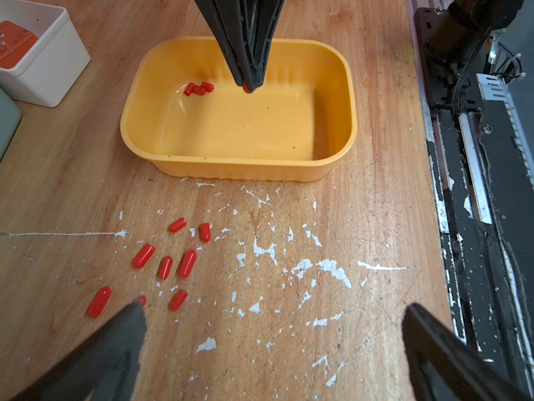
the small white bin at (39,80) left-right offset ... left by 28 centimetres
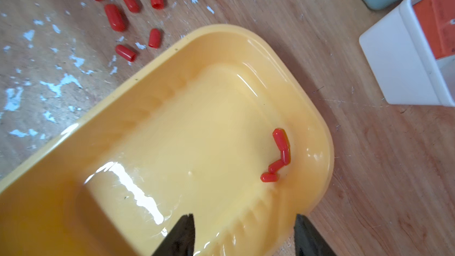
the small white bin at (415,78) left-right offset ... right by 18 centimetres
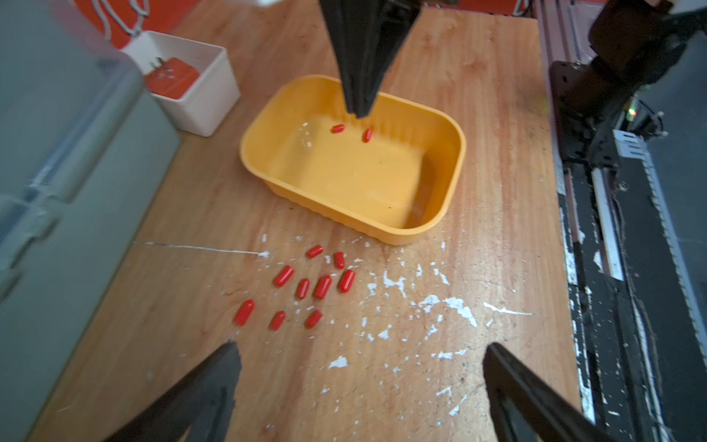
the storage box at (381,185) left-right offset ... right by 3 centimetres
